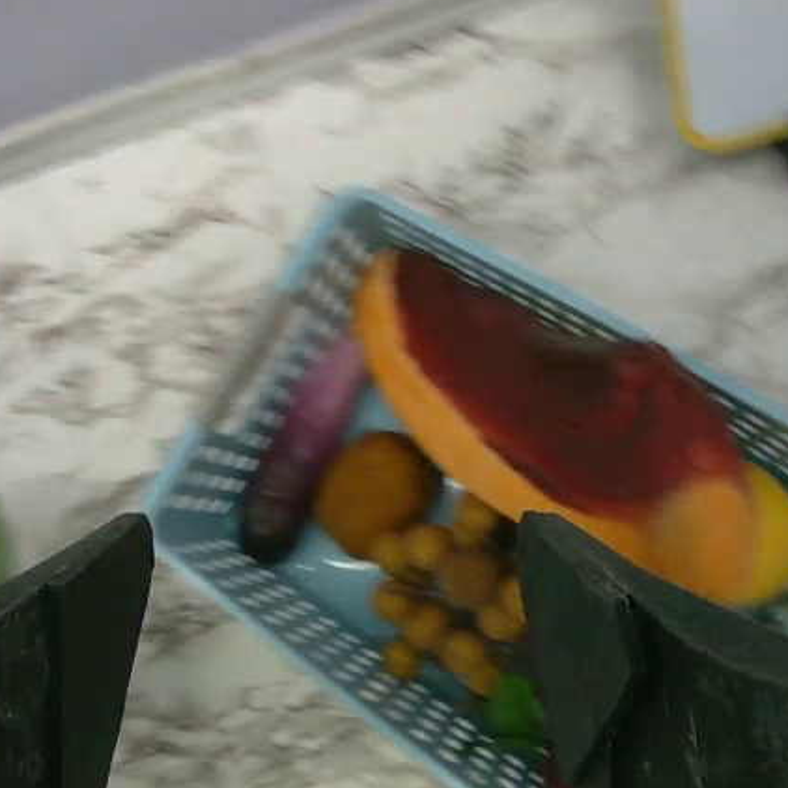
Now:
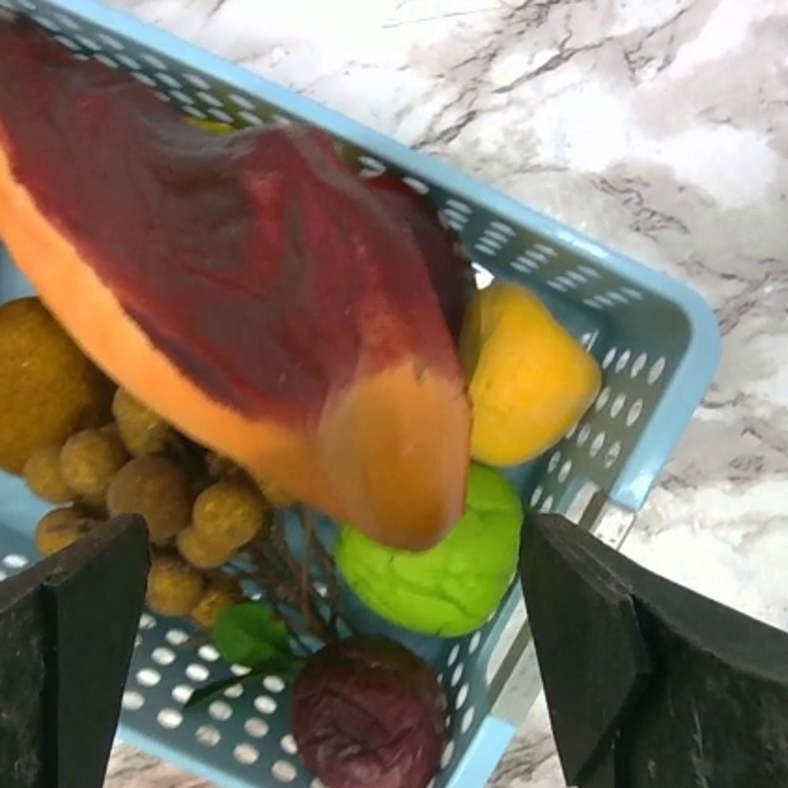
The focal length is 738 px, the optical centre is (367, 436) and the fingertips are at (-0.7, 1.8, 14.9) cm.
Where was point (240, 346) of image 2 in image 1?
[588, 467]
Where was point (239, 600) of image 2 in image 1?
[508, 674]
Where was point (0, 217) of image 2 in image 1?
[385, 374]
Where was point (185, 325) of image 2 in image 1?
[538, 454]
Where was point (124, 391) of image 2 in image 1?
[472, 497]
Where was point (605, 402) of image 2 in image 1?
out of view
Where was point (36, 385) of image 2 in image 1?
[385, 489]
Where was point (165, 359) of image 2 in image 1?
[518, 475]
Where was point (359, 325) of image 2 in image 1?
[690, 455]
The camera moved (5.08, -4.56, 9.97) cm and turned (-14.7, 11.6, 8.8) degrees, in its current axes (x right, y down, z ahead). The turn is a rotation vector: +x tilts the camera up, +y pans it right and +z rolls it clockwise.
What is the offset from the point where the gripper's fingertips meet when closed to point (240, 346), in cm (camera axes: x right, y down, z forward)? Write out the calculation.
Same point in image 1: (588, 467)
Lens distortion: small
Without the rotation = (588, 467) rotated by (14.7, -11.6, -8.8) degrees = (424, 255)
Disparity in x = 424 - 240 = 184 px
Pixels from centre = 424 - 367 = 57 px
Depth = (focal length * move right - pixels from centre * move ahead) / disparity = (738 * 5.08 - 57 * 9.97) / 184 = (3749.04 - 568.29) / 184 = 3180.75 / 184 = 17.3 cm
Right of the camera = (x - centre x) * depth / focal length = (240 - 367) * 17.3 / 738 = -3.0 cm
Down from the camera = (y - centre y) * depth / focal length = (346 - 436) * 17.3 / 738 = -2.1 cm
From the fingertips = (right, down, depth) - fingertips = (-3.0, -2.1, 17.3) - (-0.7, 1.8, 14.9) = (-2.3, -3.9, 2.4) cm
Is that point where the fingertips would close? no
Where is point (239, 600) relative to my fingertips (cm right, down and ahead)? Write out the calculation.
Same point in image 1: (508, 674)
Lens distortion: small
Without the rotation = (508, 674) rotated by (14.7, -11.6, -8.8) degrees = (372, 463)
Disparity in y = 463 - 600 = -137 px
Pixels from centre = 463 - 436 = 27 px
Depth = (focal length * move down - pixels from centre * move ahead) / disparity = (738 * (-4.56) - 27 * 9.97) / (-137) = (-3365.28 - 269.19) / (-137) = -3634.47 / (-137) = 26.5 cm
Right of the camera = (x - centre x) * depth / focal length = (239 - 367) * 26.5 / 738 = -4.6 cm
Down from the camera = (y - centre y) * depth / focal length = (600 - 436) * 26.5 / 738 = 5.9 cm
From the fingertips = (right, down, depth) - fingertips = (-4.6, 5.9, 26.5) - (-0.7, 1.8, 14.9) = (-3.9, 4.1, 11.6) cm
Is that point where the fingertips would close? no
